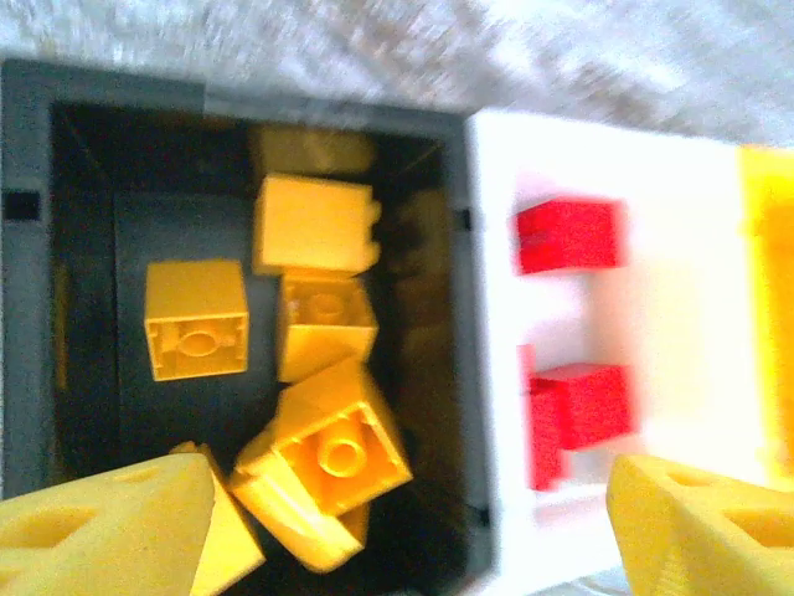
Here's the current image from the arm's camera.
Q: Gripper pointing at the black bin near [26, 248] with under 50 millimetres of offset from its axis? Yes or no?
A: no
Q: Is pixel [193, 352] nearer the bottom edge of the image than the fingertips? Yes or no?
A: no
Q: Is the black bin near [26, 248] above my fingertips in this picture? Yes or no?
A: yes
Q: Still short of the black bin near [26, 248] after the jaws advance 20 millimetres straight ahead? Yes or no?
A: yes
